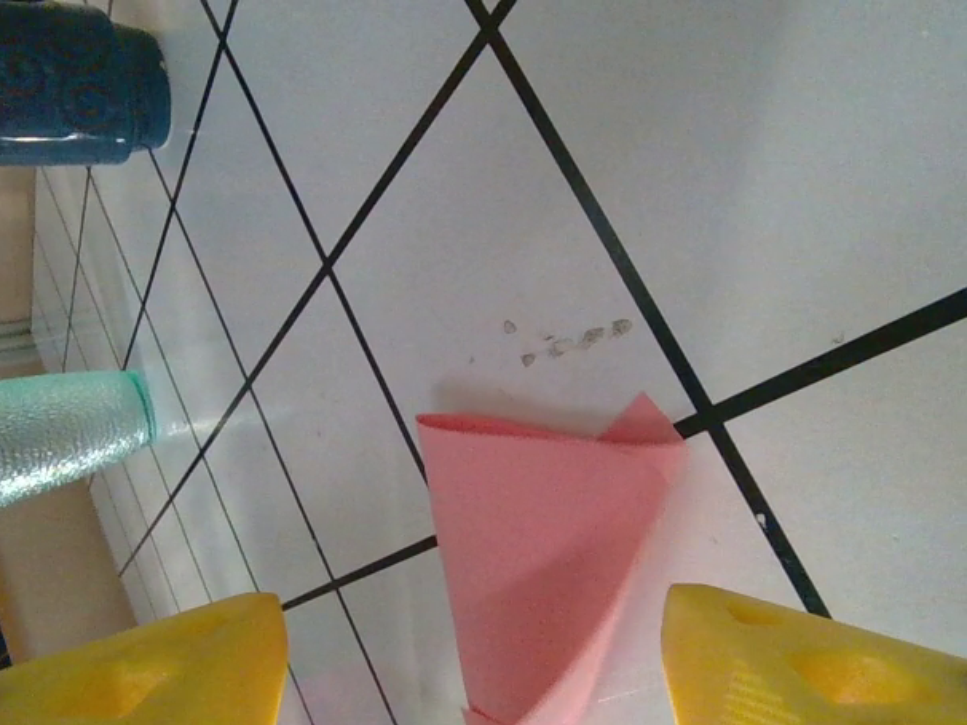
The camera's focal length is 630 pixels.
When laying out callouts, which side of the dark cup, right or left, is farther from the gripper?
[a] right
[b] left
b
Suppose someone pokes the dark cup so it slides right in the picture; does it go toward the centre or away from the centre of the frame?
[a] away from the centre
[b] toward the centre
b
